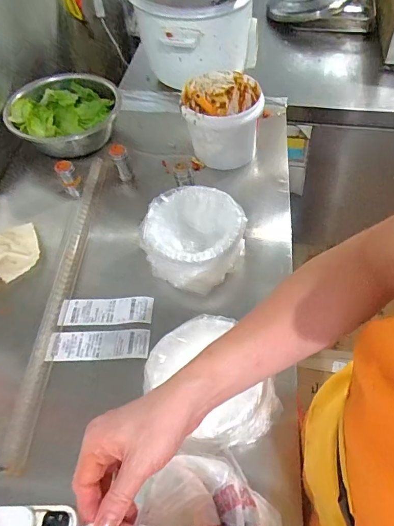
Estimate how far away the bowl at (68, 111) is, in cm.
99.9
